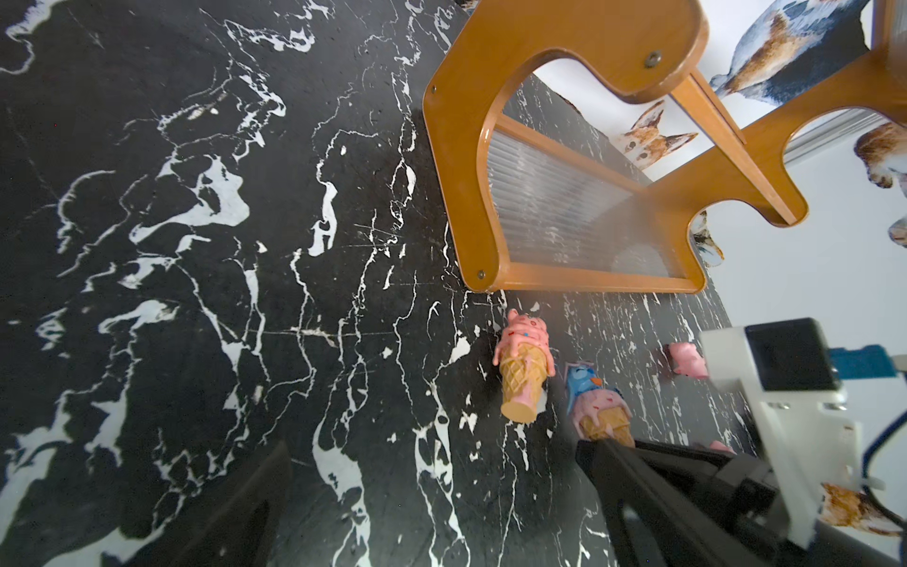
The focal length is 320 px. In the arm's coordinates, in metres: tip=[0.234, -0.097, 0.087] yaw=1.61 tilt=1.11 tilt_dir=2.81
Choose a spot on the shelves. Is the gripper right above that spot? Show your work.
Shelves: pixel (457, 195)
Going straight down, the gripper lands at: (346, 461)
Gap right in the picture ≈ 0.057 m
Gap up in the picture ≈ 0.174 m
Picture right, in the arm's axes = (cos(yaw), sin(yaw)) = (cos(1.61), sin(1.61)) = (-0.039, 0.999)
Picture up, in the arm's axes = (-sin(yaw), cos(yaw)) = (-0.999, -0.039)
Move = gap right * picture right + gap up * picture up = 0.057 * (-0.039, 0.999) + 0.174 * (-0.999, -0.039) = (-0.176, 0.050) m
Target = tip + move = (0.234, -0.097) + (-0.176, 0.050) = (0.058, -0.047) m
Length of the move = sqrt((-0.176)^2 + 0.050^2) = 0.183 m
Lined up (within 0.02 m)? 0.183 >= 0.02, so no
